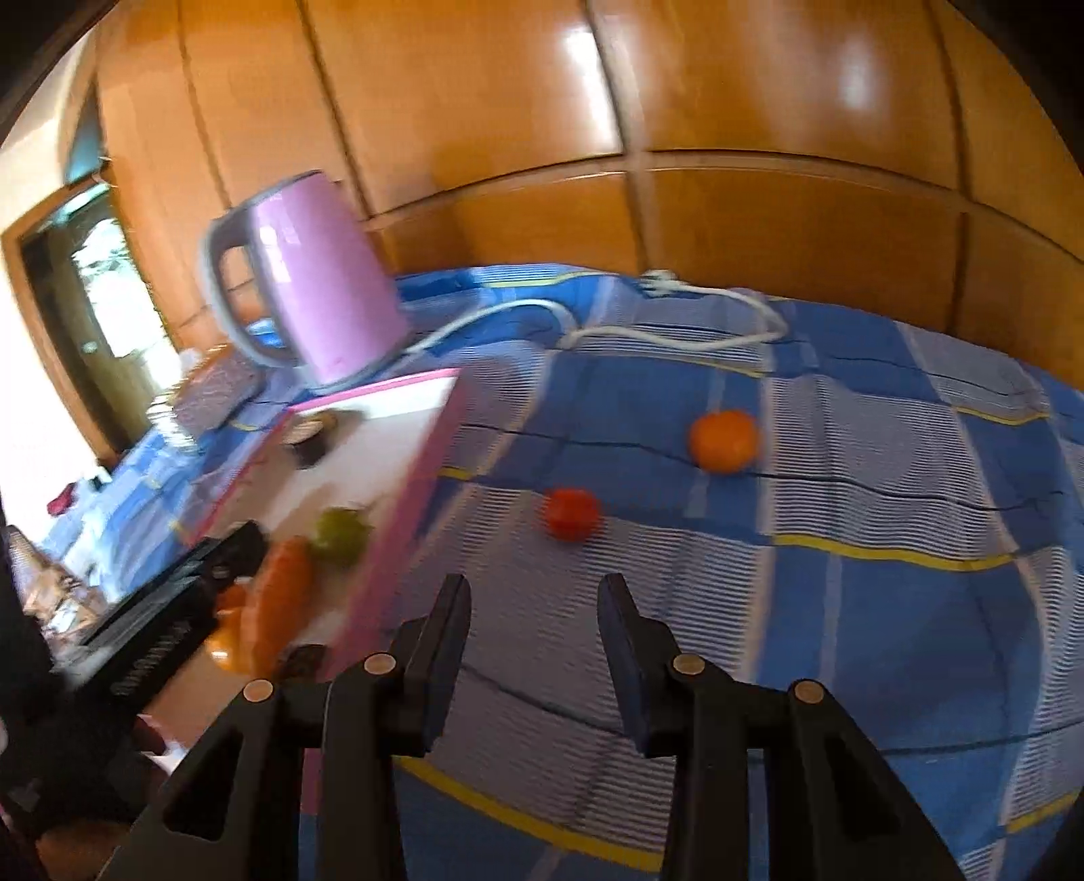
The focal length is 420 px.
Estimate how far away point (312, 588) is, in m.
0.21
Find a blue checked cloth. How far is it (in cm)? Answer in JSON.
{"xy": [871, 561], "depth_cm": 15.3}
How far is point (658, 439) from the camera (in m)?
0.25
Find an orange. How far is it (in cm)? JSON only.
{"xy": [724, 438], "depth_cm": 20.5}
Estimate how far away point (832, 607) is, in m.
0.14
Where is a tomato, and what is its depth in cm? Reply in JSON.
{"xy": [570, 512], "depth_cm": 19.9}
